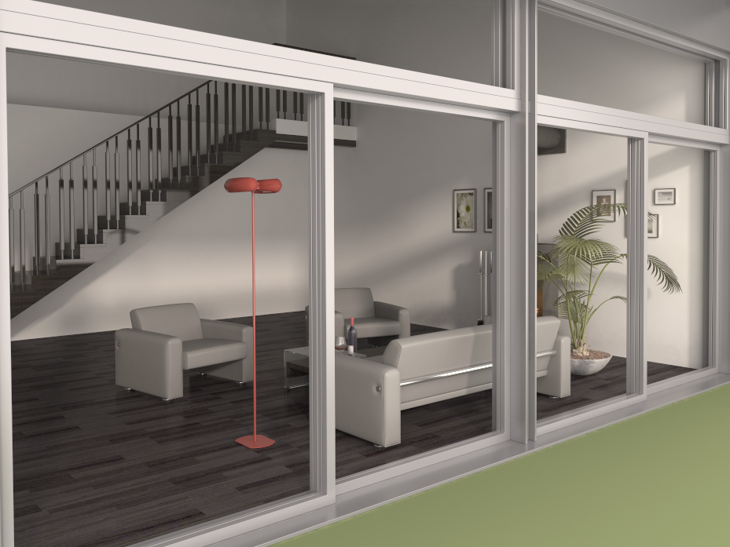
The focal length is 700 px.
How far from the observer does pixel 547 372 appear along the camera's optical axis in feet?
19.4

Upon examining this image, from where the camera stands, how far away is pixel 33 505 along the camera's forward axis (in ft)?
12.3

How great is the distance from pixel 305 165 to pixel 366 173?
4.26 feet

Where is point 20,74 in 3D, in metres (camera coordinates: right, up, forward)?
(-4.84, 2.79, 9.63)

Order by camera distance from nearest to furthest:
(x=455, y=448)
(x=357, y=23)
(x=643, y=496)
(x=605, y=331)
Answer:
(x=643, y=496) < (x=455, y=448) < (x=605, y=331) < (x=357, y=23)

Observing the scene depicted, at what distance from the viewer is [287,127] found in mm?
10158

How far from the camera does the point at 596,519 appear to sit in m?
3.57

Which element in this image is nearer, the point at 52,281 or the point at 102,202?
the point at 52,281

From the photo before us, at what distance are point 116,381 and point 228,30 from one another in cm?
737

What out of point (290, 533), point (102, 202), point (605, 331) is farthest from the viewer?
point (102, 202)

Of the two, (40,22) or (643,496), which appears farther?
(643,496)

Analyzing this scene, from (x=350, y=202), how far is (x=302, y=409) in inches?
236

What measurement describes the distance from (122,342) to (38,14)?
4015 mm

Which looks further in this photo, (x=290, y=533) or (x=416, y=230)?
(x=416, y=230)

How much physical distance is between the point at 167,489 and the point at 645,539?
8.23 ft

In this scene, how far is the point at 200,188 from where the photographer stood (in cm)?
935

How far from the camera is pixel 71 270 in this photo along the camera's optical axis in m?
8.34

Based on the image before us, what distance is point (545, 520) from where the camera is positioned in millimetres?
3551

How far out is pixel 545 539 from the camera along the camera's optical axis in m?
3.35

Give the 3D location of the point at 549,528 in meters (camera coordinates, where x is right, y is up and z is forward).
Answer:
(0.90, -1.24, 3.46)

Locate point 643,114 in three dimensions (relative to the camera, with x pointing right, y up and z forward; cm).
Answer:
(224, 128, 554)

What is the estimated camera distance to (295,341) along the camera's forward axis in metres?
8.74

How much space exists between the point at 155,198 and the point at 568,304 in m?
5.58
